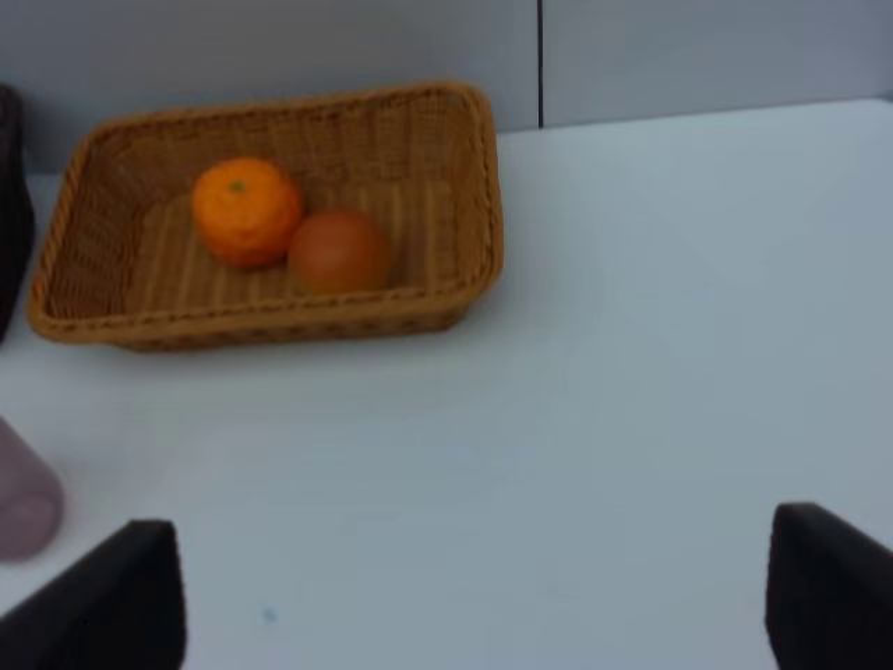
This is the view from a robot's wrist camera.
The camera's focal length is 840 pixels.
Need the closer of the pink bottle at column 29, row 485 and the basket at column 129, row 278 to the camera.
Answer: The pink bottle
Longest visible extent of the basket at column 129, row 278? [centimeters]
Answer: 29.3 centimeters
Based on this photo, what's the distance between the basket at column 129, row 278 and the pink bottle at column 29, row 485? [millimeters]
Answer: 176 millimeters
